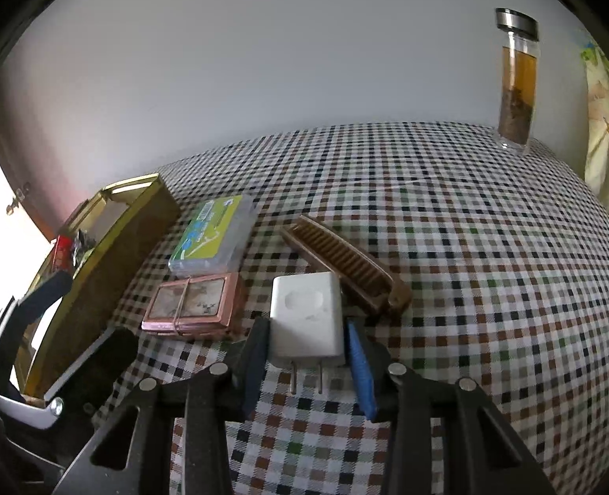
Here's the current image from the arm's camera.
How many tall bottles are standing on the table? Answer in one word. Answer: One
How much more remote from the camera is the spot at pixel <412, 158> than the white charger plug near <307, 316> (centimetres)? Answer: ~11.9 centimeters
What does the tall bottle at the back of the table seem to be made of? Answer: It seems to be made of clear glass or plastic with a shiny metal-looking lid.
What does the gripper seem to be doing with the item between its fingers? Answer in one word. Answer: Grasping
